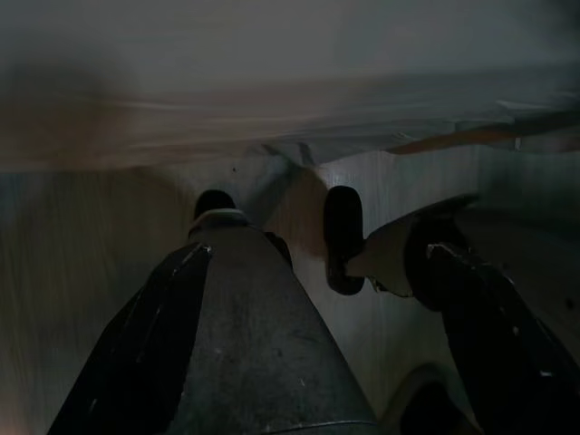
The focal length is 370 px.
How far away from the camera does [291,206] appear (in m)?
0.616

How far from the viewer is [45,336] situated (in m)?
0.573

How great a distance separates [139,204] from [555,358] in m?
0.573

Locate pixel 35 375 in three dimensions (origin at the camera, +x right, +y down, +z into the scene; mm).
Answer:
(-385, 240, 569)

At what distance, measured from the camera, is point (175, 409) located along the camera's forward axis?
0.083m

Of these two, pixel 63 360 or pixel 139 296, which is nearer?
pixel 139 296

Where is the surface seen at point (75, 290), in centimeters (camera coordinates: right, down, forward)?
(-32.8, 11.3, 57.4)

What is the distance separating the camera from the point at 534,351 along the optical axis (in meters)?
0.068

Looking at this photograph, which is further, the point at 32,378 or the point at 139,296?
the point at 32,378

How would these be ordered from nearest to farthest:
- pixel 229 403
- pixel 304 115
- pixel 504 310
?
pixel 504 310
pixel 229 403
pixel 304 115

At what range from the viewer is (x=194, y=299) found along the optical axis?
0.322 ft

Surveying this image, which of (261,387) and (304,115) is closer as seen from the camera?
(261,387)

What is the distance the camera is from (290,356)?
4.83 inches

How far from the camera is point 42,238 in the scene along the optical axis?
1.814ft

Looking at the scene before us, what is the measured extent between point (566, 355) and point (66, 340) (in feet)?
2.176

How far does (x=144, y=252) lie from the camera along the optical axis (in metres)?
0.583

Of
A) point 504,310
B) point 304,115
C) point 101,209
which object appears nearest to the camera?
point 504,310

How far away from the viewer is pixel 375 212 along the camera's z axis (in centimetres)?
64.5

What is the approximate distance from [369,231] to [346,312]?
0.147 meters

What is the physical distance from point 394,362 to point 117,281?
19.80 inches

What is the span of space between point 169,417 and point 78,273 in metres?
0.575

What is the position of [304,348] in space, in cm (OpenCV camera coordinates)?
(0.4, 4.5, 12.7)

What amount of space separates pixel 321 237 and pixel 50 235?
41.4 cm
